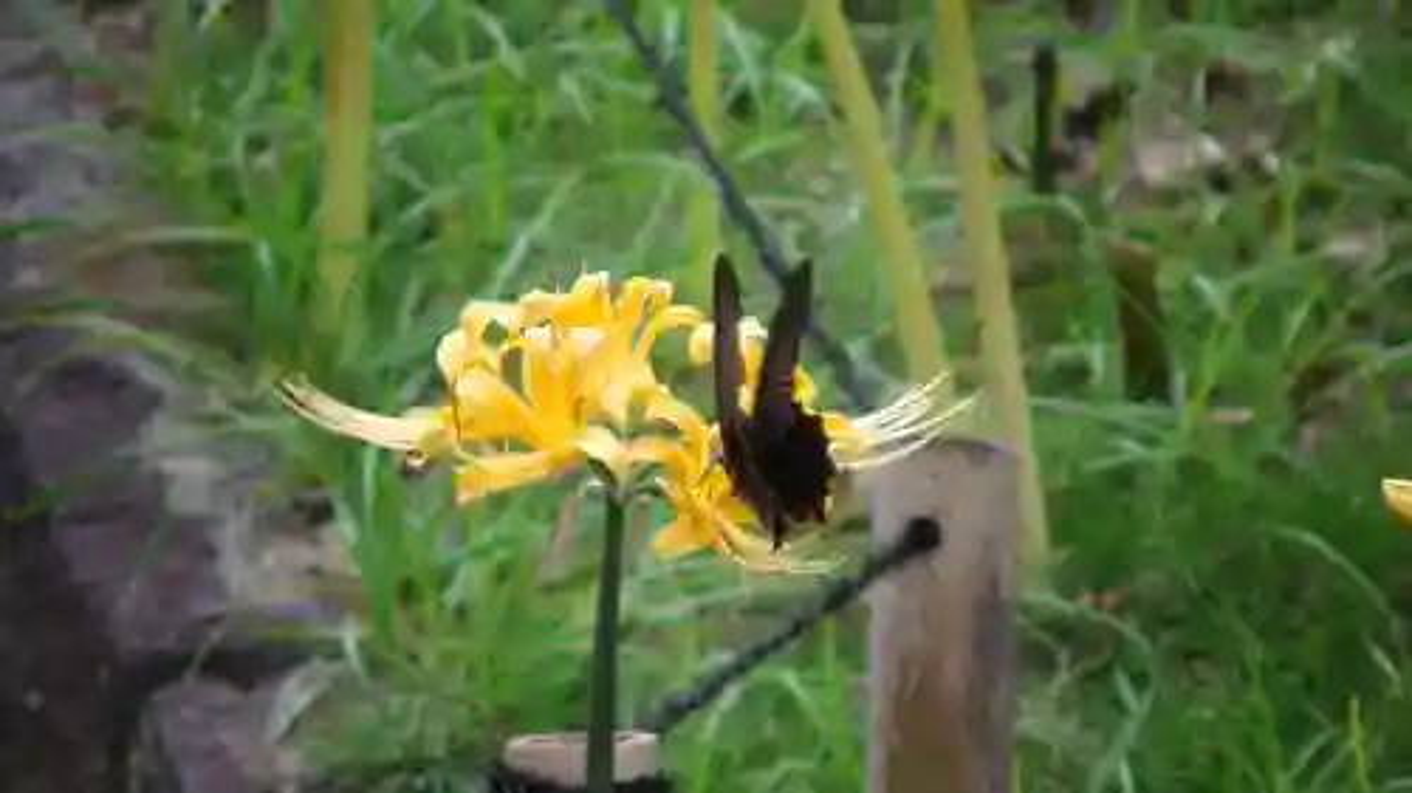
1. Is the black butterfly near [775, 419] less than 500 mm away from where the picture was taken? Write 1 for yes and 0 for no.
0
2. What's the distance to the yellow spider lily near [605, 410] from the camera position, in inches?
44.0 in
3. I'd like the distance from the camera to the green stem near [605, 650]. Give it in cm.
109.4 cm
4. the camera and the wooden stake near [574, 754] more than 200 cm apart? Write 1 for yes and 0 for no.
0
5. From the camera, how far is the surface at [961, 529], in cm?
130.0 cm
